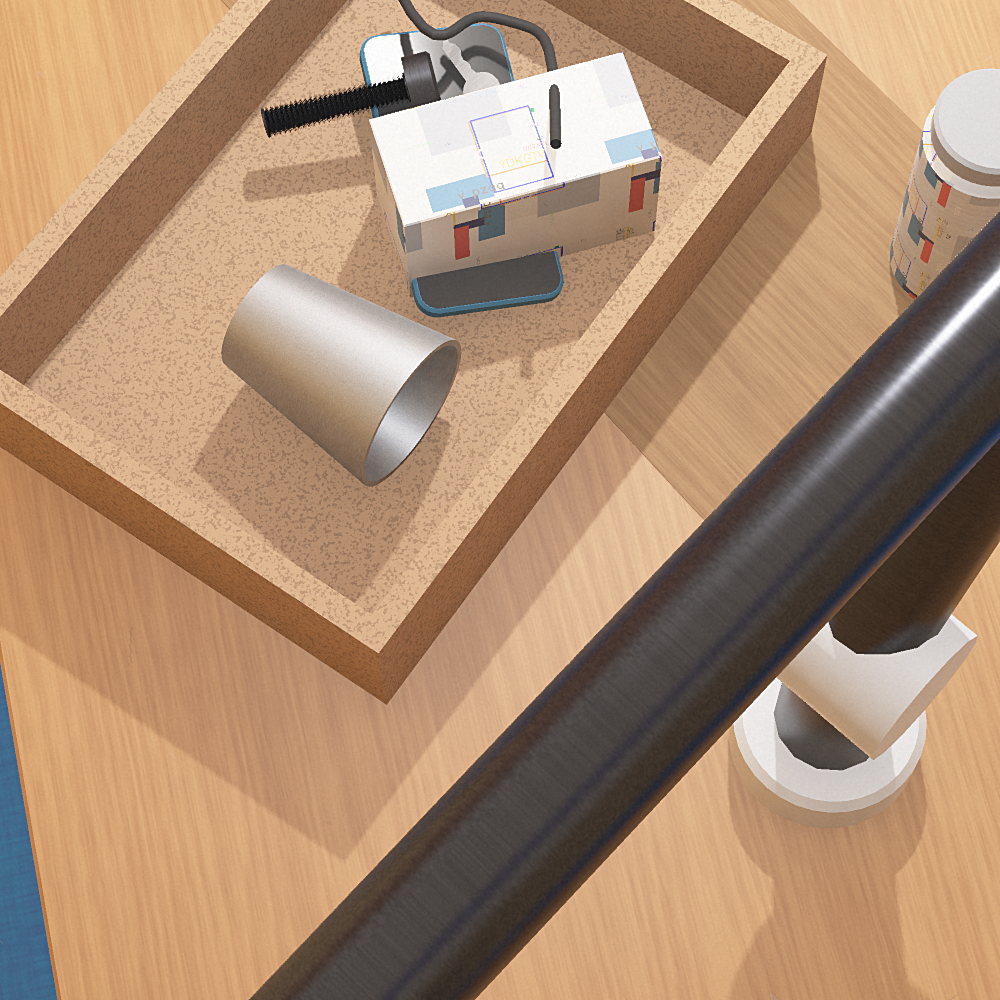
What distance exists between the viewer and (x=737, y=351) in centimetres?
128.8

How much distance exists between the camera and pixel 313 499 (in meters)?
1.256

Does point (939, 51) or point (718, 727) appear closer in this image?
point (718, 727)

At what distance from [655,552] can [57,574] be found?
0.956 feet

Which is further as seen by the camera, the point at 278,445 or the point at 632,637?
the point at 278,445

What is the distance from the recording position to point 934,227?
122.3 centimetres

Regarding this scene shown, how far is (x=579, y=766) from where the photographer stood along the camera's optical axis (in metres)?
0.796

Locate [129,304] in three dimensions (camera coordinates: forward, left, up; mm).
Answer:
(1297, 188, 99)

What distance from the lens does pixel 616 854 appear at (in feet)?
3.903

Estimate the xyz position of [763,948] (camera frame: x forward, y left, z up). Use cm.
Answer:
(117.2, -12.1, -20.5)

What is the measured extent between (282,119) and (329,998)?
620mm

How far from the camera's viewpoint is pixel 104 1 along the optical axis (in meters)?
1.371

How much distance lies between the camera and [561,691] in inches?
31.89

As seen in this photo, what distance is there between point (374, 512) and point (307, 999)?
0.491 meters

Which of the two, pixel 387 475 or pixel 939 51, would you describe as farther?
pixel 939 51

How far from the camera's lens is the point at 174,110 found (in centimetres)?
125.8

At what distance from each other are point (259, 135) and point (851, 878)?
1.604 feet
